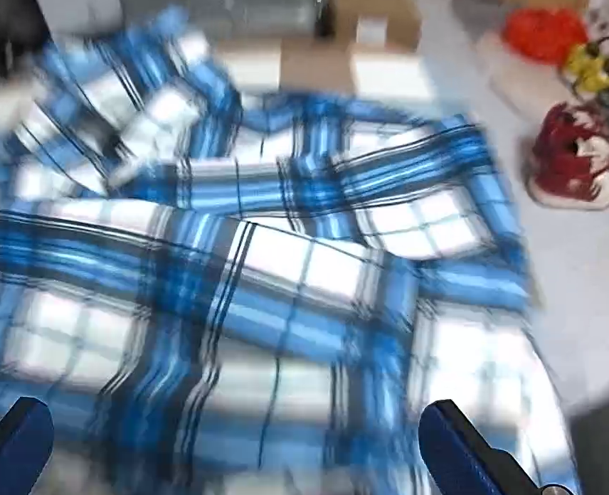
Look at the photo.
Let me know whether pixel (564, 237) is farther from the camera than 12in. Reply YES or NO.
YES
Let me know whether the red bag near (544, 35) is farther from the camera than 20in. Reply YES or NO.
YES
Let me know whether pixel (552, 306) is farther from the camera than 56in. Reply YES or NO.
NO
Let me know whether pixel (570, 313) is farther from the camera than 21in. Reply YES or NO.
YES
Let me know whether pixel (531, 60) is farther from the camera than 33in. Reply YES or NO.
YES
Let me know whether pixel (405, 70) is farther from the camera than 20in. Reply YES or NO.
NO
